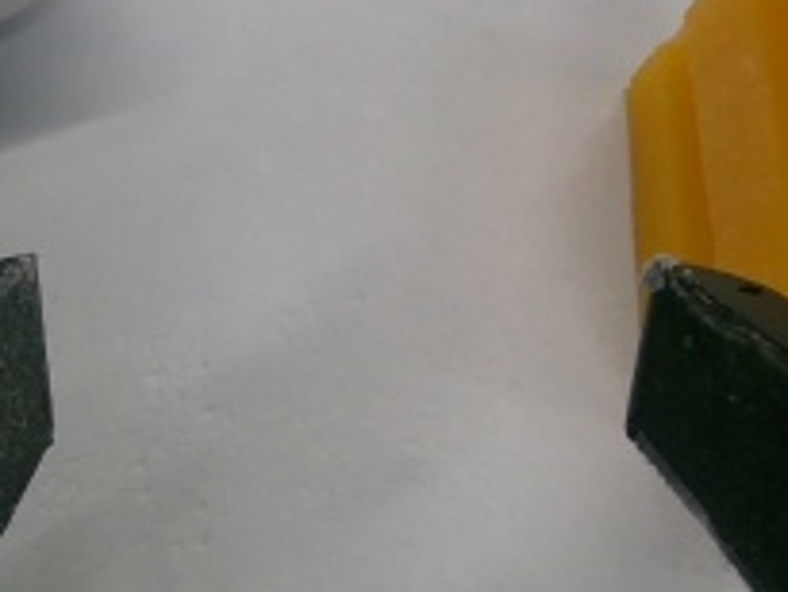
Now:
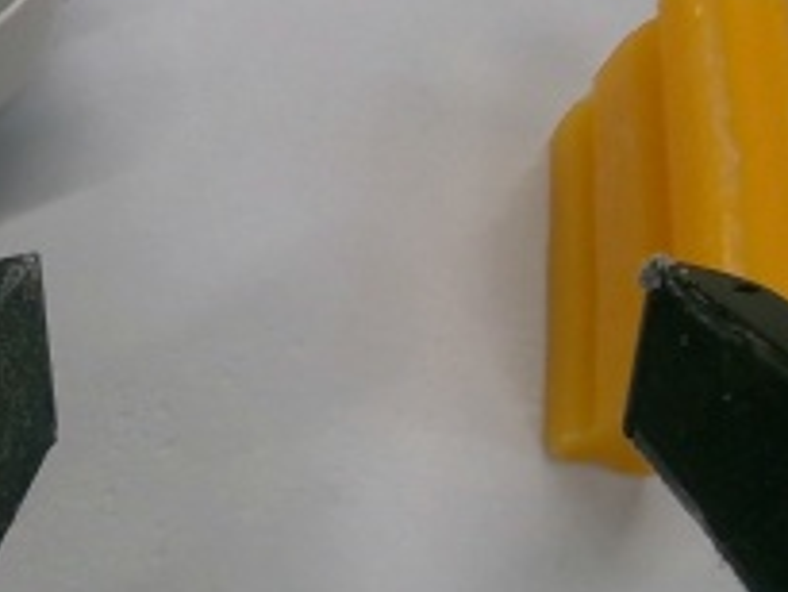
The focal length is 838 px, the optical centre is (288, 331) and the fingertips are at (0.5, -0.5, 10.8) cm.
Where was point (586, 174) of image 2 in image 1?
[682, 117]
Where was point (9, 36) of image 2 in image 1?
out of view
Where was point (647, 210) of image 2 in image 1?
[784, 139]
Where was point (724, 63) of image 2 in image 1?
out of view
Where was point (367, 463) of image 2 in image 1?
[445, 435]
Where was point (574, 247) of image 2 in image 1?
[670, 200]
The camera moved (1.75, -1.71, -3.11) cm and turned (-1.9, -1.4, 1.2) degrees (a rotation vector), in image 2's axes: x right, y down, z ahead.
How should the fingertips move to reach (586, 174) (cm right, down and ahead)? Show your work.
In image 1: (682, 117)
Lens distortion: small
With the camera's turn undone = (682, 117) rotated by (1.9, 1.4, -1.2) degrees = (706, 76)
Disparity in x = 706 − 586 = 120 px
Pixels from centre = 706 − 288 = 418 px
Depth = (focal length × move right − pixels from centre × move ahead) ÷ disparity = (838 × 1.75 − 418 × (-3.11)) ÷ 120 = (1466.5 − (-1299.98)) ÷ 120 = 2766.48 ÷ 120 = 23.1 cm
Right of the camera = (x − centre x) × depth ÷ focal length = (586 − 288) × 23.1 ÷ 838 = 8.2 cm
Down from the camera = (y − centre y) × depth ÷ focal length = (174 − 331) × 23.1 ÷ 838 = -4.3 cm
From the fingertips = (right, down, depth) − fingertips = (8.2, -4.3, 23.1) − (0.5, -0.5, 10.8) = (7.7, -3.8, 12.3) cm
Between the fingers? no
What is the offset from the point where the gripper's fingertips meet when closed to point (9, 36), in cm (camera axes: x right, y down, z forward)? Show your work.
In image 1: out of view, so can't triangulate
Estimated depth ≈ 17.6 cm
Right of the camera = (x − centre x) × depth ÷ focal length = (9 − 288) × 17.6 ÷ 838 = -5.9 cm
Down from the camera = (y − centre y) × depth ÷ focal length = (36 − 331) × 17.6 ÷ 838 = -6.2 cm
From the fingertips = (right, down, depth) − fingertips = (-5.9, -6.2, 17.6) − (0.5, -0.5, 10.8) = (-6.4, -5.7, 6.8) cm
Between the fingers? no
